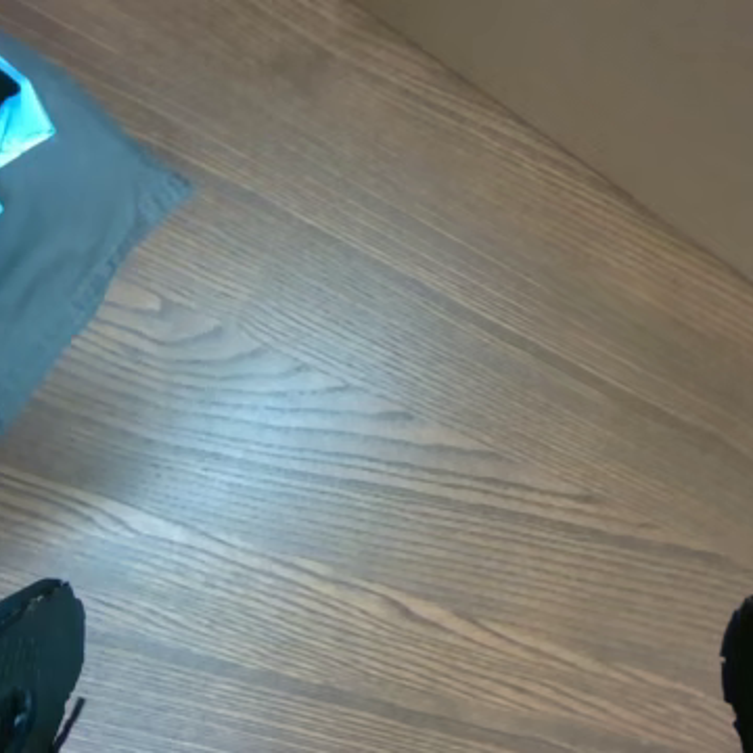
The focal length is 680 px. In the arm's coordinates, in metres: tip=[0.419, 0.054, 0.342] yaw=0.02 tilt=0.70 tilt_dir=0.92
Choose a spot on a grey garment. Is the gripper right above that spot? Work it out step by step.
Grey garment: pixel (86, 191)
Going straight down, the gripper lands at: (134, 468)
Error right in the image ≈ -0.034 m
Error up in the image ≈ 0.144 m
Image right, in the arm's axes = (cos(yaw), sin(yaw)) = (cos(0.02), sin(0.02)) = (1.000, 0.020)
Image up, in the arm's axes = (-sin(yaw), cos(yaw)) = (-0.020, 1.000)
Move = error right × image right + error up × image up = -0.034 × (1.000, 0.020) + 0.144 × (-0.020, 1.000) = (-0.037, 0.143) m
Goal = tip + move = (0.419, 0.054) + (-0.037, 0.143) = (0.382, 0.197) m
Distance to move = √((-0.037)² + 0.143²) = 0.148 m
Lined up (within 0.02 m)? 0.148 ≥ 0.02, so no
